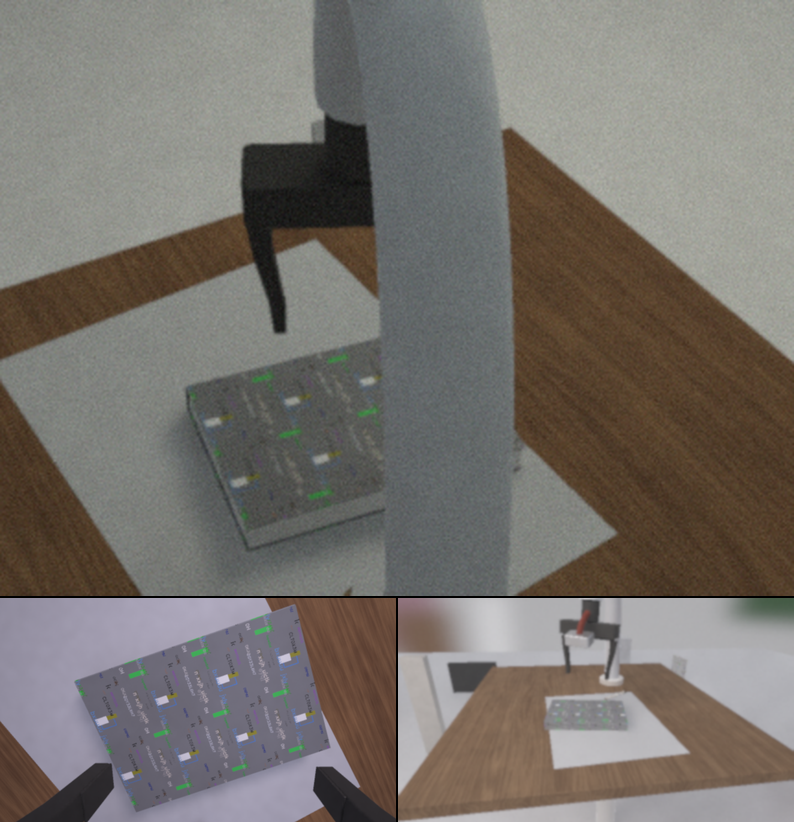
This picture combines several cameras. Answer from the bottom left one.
### If I drew a straight line from the point at (168, 701) to the book @ (209, 709), how long would it be?
1) 20 mm 2) 38 mm
2

### What's the z-distance of the book @ (209, 709) from the camera?
1) 833 mm 2) 185 mm 3) 392 mm 4) 87 mm
2

### Could you check if the point at (220, 671) is closer to the camera than 400 mm?
1) No 2) Yes
2

### Would you say the point at (168, 701) or the point at (119, 821) is farther from the camera?
1) the point at (168, 701) 2) the point at (119, 821)
2

### Depth estimate for the point at (214, 606), please.
1) 275 mm 2) 124 mm 3) 184 mm 4) 83 mm
3

